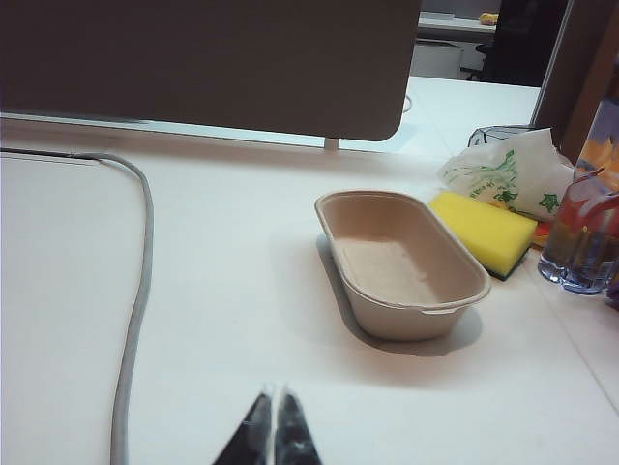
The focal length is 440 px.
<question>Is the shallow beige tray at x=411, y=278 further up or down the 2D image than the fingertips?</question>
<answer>up</answer>
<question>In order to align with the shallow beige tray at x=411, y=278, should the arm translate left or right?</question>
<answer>right</answer>
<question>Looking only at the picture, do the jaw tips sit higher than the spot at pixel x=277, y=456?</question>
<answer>yes</answer>
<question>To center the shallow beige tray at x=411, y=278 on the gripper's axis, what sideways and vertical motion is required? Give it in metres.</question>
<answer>right by 0.092; down by 0.167</answer>
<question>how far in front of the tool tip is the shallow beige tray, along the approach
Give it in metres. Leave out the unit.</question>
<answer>0.262</answer>
